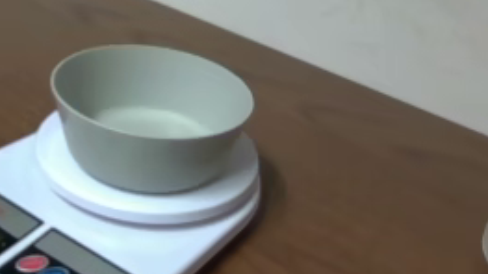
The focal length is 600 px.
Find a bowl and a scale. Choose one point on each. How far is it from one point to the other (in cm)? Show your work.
Bowl: pixel (153, 106), depth: about 41.5 cm
Scale: pixel (71, 250), depth: about 32.1 cm
Difference across the image: about 8.6 cm
Depth difference = 41.5 - 32.1 = 9.4 cm
Total distance = sqrt(difference across the image^2 + depth difference^2) = sqrt(8.6^2 + 9.4^2) = 12.7 cm
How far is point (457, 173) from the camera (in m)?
0.525
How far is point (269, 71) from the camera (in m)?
0.633
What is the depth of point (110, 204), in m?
0.336
